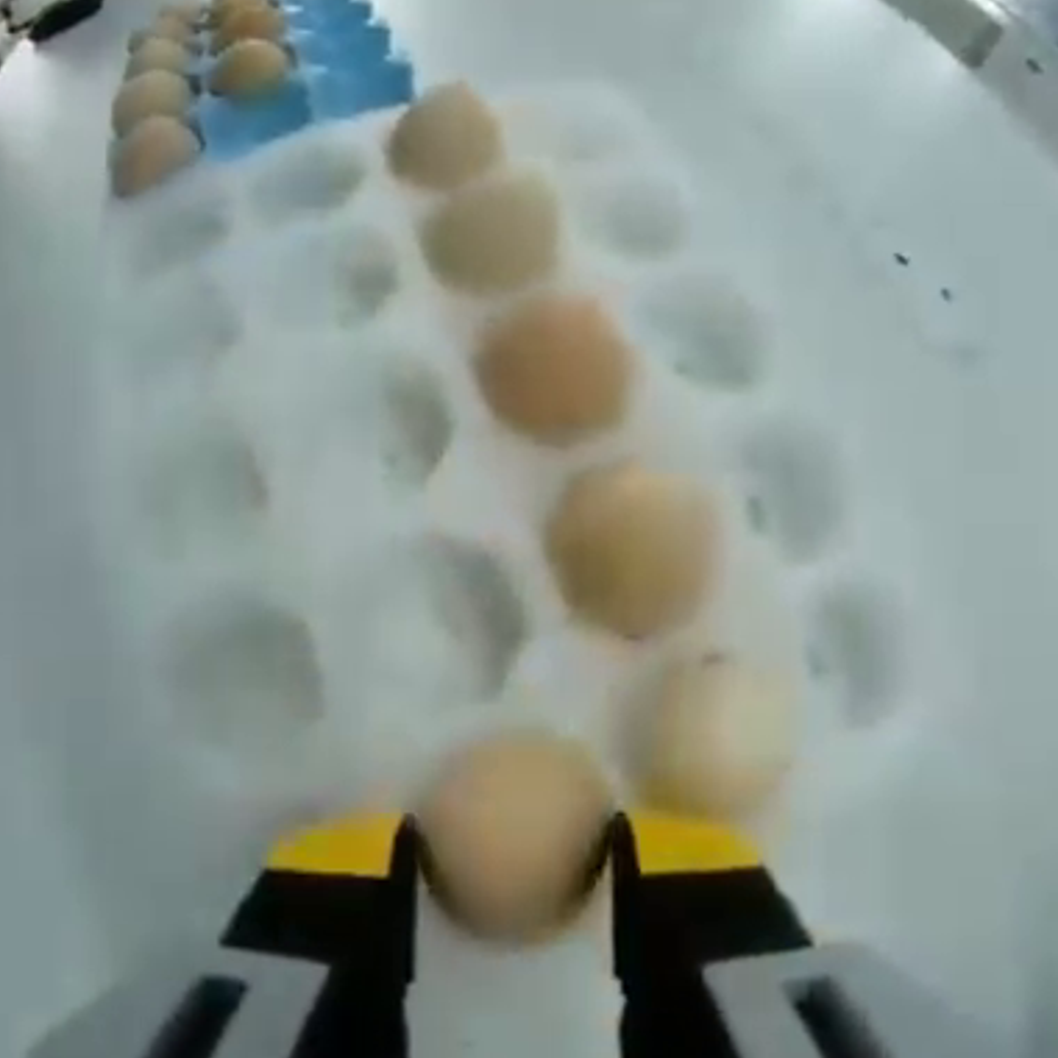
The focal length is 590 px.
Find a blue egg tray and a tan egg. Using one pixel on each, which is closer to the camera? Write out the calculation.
Blue egg tray: at (349, 70), depth ≈ 20.5 cm
Tan egg: at (633, 530), depth ≈ 13.3 cm
Compare the depths: 13.3 < 20.5
Answer: tan egg
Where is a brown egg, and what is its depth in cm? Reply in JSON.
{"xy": [516, 814], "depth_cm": 9.9}
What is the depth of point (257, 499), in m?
0.147
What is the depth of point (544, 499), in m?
0.144
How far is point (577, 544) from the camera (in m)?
0.137
